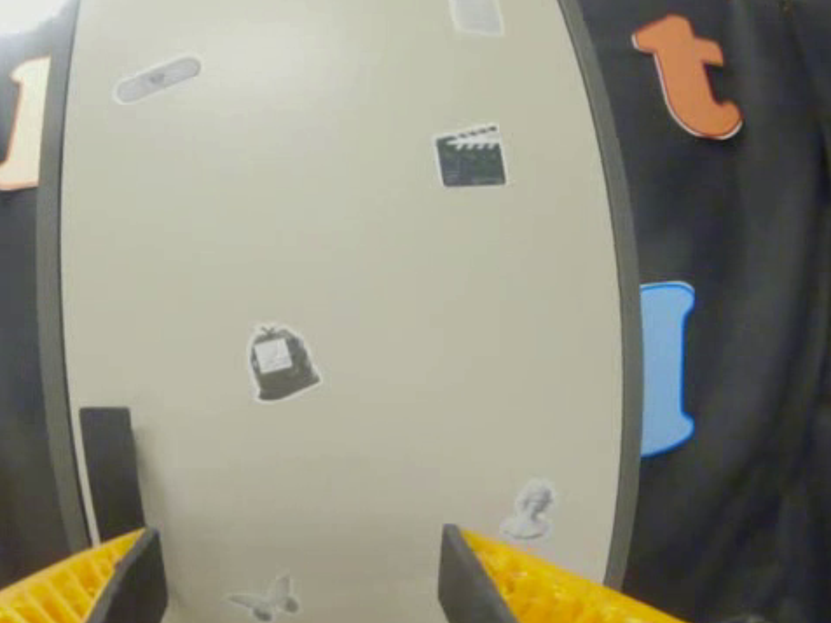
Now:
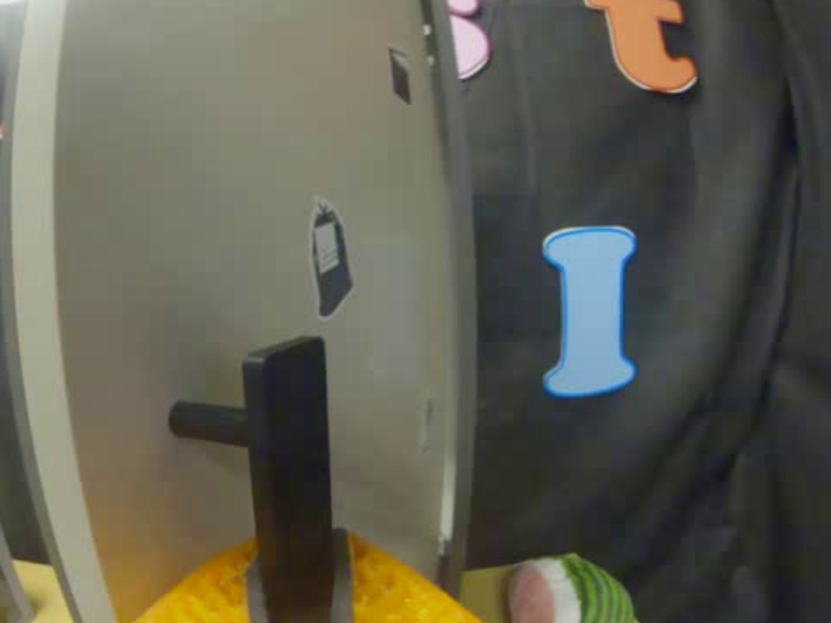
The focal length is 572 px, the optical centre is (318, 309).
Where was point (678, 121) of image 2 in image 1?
[726, 168]
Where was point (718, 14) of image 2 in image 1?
[754, 56]
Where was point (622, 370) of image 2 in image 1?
[683, 426]
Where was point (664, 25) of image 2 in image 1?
[708, 68]
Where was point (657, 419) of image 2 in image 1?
[715, 471]
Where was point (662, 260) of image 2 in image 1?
[717, 313]
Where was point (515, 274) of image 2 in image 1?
hidden
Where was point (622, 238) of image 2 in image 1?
[682, 292]
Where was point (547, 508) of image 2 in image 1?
hidden
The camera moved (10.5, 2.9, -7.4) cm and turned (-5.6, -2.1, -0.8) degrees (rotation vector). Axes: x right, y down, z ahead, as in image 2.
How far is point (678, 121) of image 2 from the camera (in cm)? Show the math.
Same point in image 1: (726, 168)
Lens distortion: too large to triangulate
Depth ~ 74.2 cm
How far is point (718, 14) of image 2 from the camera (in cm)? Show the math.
Same point in image 1: (754, 56)
Lens distortion: too large to triangulate
Depth ~ 67.9 cm
